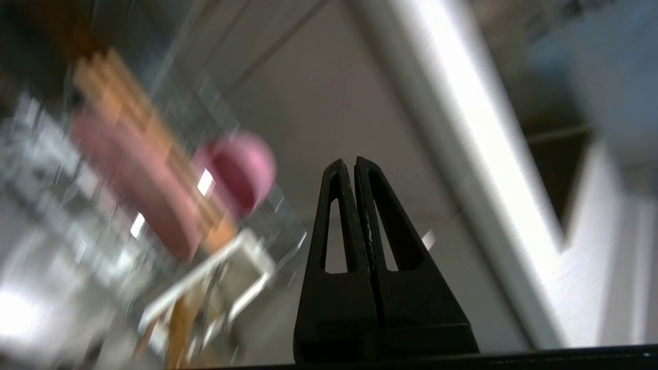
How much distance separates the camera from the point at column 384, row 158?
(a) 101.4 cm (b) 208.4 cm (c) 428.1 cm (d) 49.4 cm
(d)
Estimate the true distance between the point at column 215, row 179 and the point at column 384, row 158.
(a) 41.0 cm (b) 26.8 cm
(b)
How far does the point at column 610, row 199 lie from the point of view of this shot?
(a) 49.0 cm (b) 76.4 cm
(b)
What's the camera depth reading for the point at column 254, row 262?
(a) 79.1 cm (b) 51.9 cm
(b)
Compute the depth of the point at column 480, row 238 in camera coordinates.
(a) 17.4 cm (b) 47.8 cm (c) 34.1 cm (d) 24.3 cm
(b)
